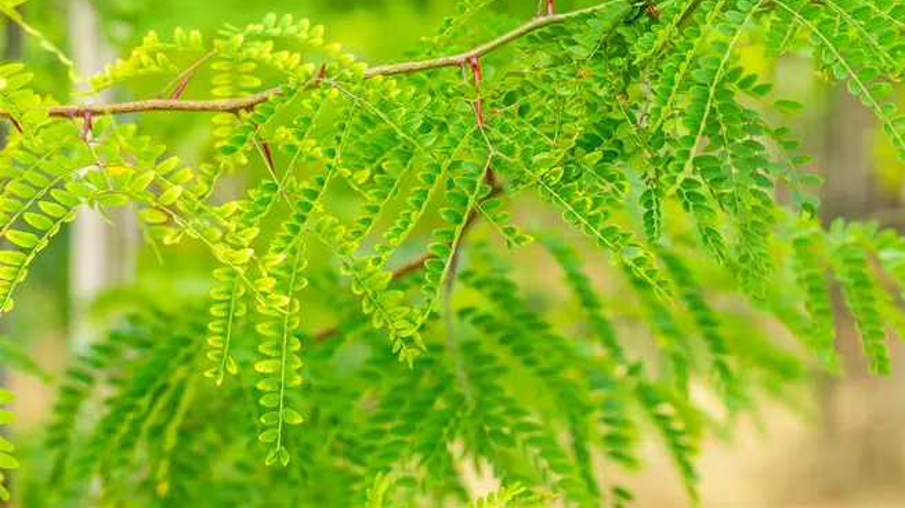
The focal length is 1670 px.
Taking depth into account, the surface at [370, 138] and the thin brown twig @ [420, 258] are 5in apart.
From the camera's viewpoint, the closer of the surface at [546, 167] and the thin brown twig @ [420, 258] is the surface at [546, 167].
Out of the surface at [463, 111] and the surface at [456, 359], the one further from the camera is the surface at [456, 359].
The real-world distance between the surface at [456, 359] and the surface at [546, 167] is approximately 8in.
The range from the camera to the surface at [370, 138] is 28in.
